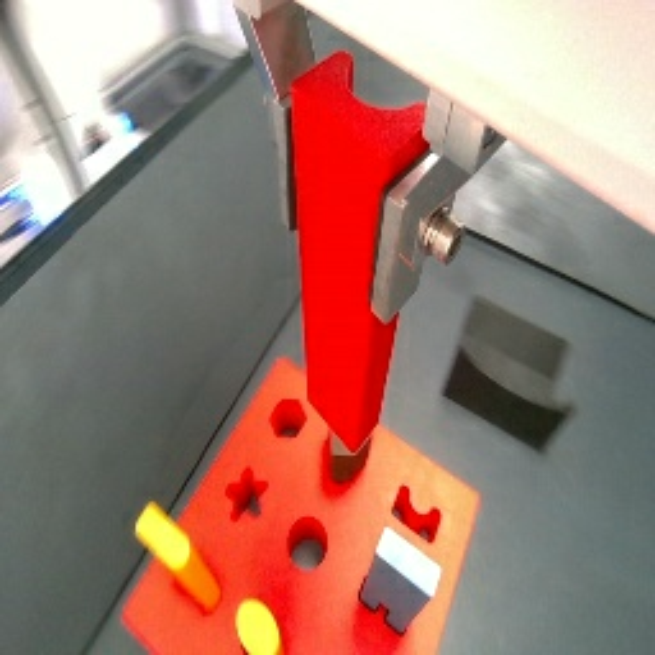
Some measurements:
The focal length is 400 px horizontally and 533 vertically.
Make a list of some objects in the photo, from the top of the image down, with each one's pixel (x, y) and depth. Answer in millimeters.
red shape sorting board: [269, 520]; 364 mm
yellow peg: [157, 530]; 259 mm

